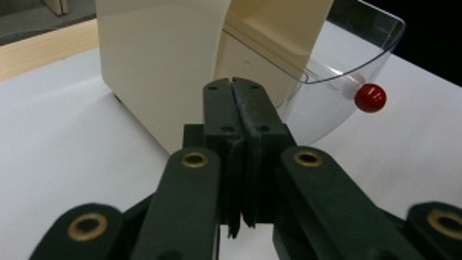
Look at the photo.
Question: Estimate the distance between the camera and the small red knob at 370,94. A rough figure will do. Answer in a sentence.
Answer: From where the picture was taken, the small red knob at 370,94 is about 19 cm away.

